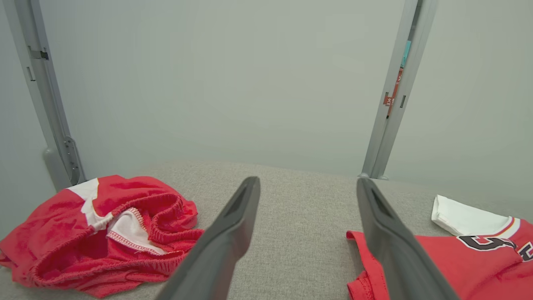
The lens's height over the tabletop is 21.1 centimeters.
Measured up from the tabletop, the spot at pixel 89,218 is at 3.3 centimeters.
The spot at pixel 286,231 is 0.0 centimeters above the tabletop.
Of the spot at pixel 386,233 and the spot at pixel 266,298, the spot at pixel 386,233 is higher.
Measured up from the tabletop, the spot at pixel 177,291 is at 15.4 centimeters.
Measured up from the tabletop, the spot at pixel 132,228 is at 2.6 centimeters.
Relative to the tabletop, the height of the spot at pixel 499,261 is 2.5 centimeters.
